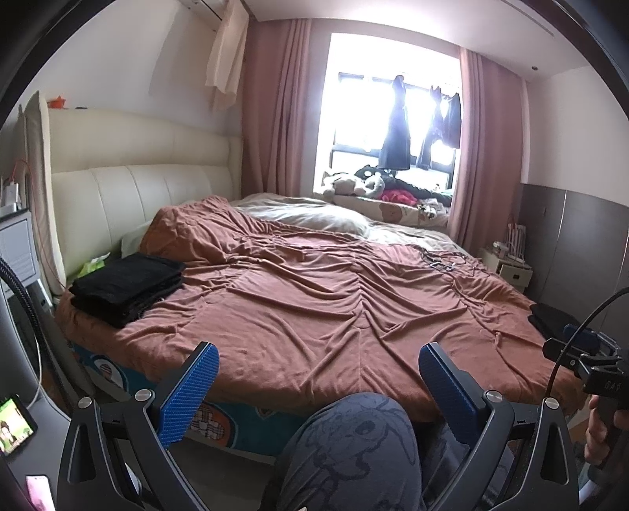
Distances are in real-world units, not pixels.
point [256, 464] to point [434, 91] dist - 3.02 metres
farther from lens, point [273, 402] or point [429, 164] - point [429, 164]
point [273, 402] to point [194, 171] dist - 1.46 metres
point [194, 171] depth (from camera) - 1.31 metres
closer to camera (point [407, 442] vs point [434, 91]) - point [407, 442]
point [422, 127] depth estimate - 2.07 metres
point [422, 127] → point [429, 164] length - 0.44 metres
